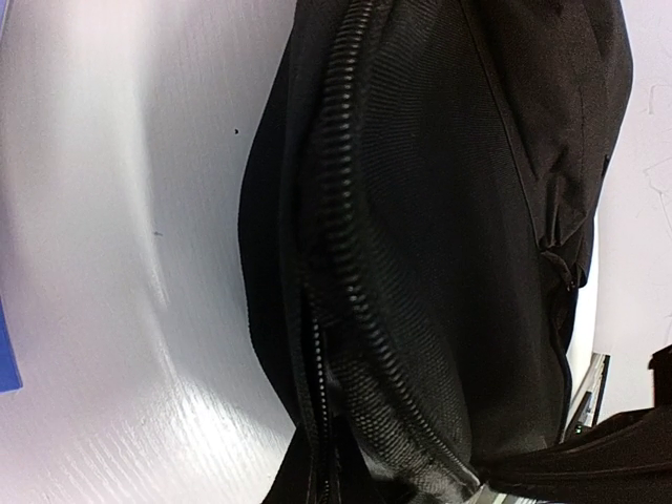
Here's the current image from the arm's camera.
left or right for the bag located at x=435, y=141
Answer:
Right.
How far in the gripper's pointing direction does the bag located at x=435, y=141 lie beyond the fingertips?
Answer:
9.5 cm.
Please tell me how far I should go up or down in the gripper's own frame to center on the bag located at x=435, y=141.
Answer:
6.4 cm up.
